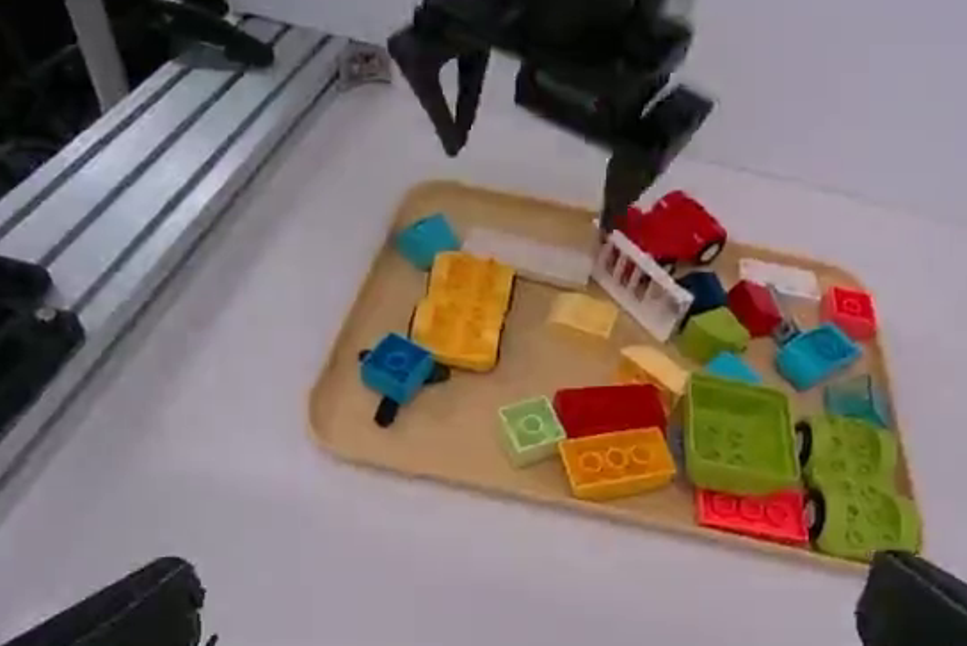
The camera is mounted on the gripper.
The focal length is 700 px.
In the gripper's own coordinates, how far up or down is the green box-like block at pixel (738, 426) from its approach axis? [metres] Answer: 0.166 m down
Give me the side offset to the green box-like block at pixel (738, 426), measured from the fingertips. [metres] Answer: 0.128 m right
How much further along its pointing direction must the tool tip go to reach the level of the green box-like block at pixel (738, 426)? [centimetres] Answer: 29.7 cm
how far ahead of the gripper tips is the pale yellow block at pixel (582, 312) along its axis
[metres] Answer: 0.374 m
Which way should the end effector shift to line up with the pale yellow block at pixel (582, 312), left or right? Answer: right
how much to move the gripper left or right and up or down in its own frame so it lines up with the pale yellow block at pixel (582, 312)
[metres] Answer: 0.033 m right and 0.123 m down
